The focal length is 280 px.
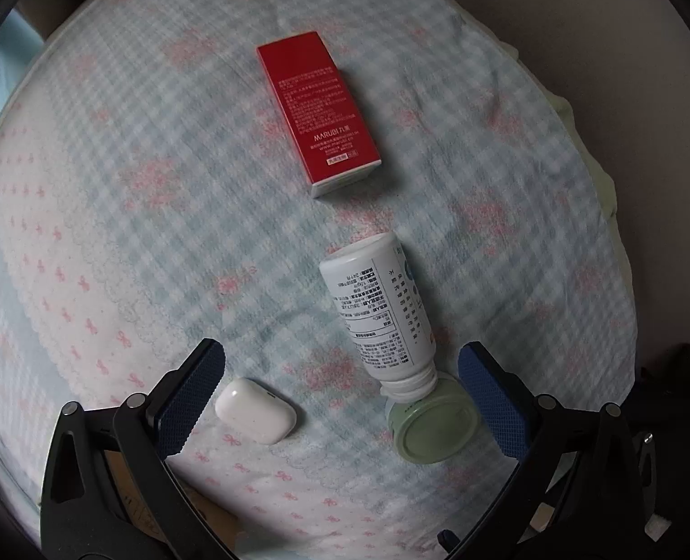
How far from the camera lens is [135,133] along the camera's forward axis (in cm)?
15.0

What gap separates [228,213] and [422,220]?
0.134 meters

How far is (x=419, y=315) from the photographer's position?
159 millimetres

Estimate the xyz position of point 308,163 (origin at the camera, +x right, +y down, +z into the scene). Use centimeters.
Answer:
(-1.9, -6.2, 13.9)

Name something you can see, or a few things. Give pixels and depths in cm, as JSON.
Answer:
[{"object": "red box", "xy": [318, 108], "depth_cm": 13.5}, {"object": "white pill bottle", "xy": [379, 314], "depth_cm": 14.9}, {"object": "white earbud case", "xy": [255, 410], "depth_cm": 17.9}, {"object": "pale green jar lid", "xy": [433, 427], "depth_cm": 17.7}]

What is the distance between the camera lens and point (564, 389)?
0.228m

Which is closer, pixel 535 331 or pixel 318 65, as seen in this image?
pixel 318 65

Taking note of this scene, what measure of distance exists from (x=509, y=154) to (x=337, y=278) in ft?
0.581

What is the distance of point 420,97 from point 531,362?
0.255 m

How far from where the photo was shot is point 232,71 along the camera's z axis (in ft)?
0.503

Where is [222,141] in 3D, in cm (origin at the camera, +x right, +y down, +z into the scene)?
(-8.5, -9.5, 16.2)

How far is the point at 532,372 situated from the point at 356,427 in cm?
17.7

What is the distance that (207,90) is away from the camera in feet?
0.502

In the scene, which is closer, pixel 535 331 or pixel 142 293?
pixel 142 293

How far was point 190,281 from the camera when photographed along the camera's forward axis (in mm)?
173

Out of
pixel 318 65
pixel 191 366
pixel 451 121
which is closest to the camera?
pixel 191 366

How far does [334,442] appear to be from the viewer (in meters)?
0.207

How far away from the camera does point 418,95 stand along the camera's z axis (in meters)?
0.172
